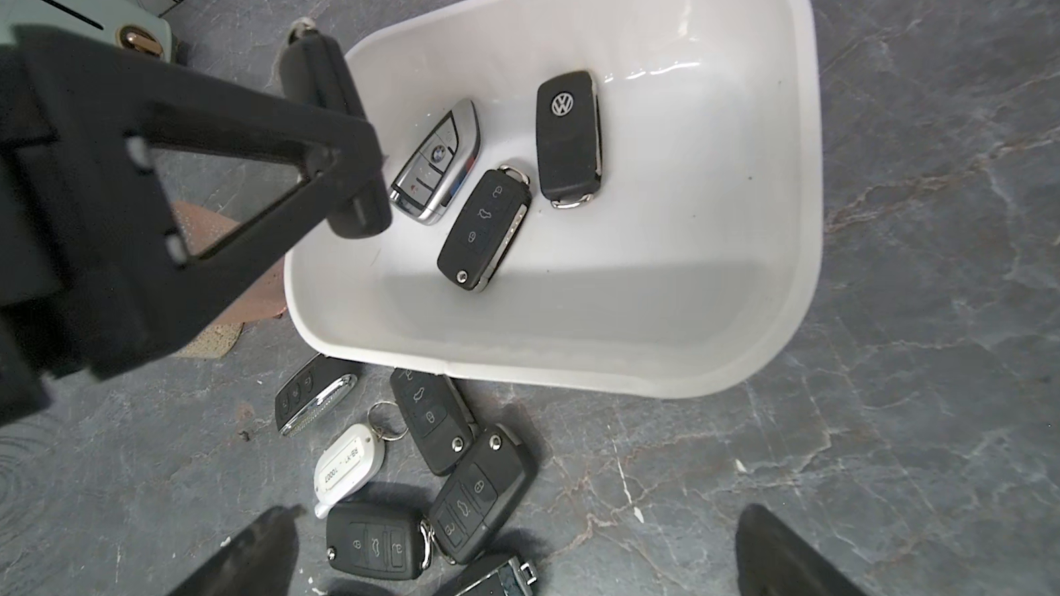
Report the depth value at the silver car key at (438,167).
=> around 0.276 meters
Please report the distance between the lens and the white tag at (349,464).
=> around 0.267 meters
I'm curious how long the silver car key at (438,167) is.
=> around 0.072 meters
